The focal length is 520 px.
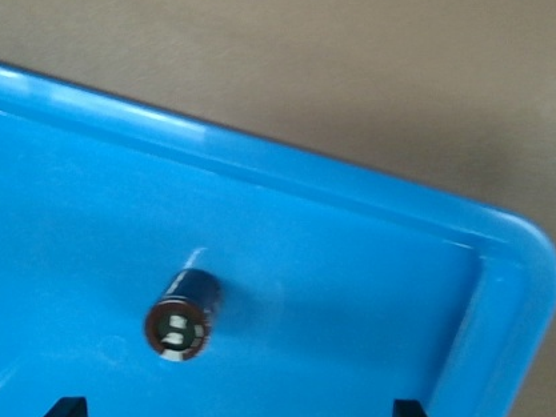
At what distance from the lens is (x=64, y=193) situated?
25.6 centimetres

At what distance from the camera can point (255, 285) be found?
0.861 ft

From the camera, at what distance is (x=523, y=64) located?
0.776 ft

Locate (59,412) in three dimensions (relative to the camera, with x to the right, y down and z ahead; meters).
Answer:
(-0.059, 0.055, 0.135)

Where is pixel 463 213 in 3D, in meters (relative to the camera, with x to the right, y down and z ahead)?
(0.078, 0.002, 0.219)

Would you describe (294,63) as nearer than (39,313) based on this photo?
Yes

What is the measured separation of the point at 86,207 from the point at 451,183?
0.18 m

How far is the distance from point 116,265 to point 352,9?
16.8 cm

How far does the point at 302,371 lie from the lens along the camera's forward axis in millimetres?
271

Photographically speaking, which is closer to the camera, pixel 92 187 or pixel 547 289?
pixel 547 289

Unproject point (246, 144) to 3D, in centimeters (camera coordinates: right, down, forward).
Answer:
(-1.3, -2.6, 21.6)

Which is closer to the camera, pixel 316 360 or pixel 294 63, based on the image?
pixel 294 63

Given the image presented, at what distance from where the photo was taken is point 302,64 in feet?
0.79

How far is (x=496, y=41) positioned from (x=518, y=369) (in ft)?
0.49

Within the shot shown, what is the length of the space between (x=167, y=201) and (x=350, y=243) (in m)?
0.09

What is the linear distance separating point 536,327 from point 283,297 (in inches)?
4.68

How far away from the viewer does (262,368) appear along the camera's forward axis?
272 mm

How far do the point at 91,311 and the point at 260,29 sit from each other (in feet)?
0.54

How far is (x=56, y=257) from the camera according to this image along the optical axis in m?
0.26

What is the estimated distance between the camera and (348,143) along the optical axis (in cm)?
24.6

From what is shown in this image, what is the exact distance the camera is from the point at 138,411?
28.0 centimetres
